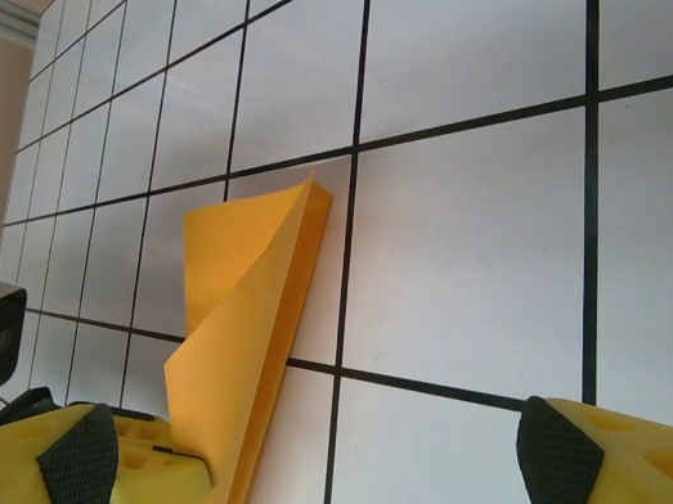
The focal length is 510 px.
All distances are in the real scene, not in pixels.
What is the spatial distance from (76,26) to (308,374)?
53.1 cm

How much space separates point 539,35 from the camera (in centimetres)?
18.2

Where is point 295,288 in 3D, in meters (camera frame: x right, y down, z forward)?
(-0.019, 0.017, 0.238)

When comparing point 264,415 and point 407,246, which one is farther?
point 264,415

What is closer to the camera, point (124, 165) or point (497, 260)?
point (497, 260)

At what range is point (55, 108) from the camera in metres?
0.560

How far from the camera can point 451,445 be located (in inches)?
7.17

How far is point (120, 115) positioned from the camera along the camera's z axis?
428mm

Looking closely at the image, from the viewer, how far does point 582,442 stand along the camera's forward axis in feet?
0.250

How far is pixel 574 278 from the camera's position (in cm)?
16.3

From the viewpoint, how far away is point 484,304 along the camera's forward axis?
18.2cm

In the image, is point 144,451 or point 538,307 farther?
point 144,451

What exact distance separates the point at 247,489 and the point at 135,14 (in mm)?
406

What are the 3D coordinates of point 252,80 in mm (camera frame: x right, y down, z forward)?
(-50, -102, 298)

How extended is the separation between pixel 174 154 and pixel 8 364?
0.618ft

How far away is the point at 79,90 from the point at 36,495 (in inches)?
21.29

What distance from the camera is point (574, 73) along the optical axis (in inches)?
6.77

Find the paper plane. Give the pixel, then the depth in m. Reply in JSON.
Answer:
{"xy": [245, 314], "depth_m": 0.204}
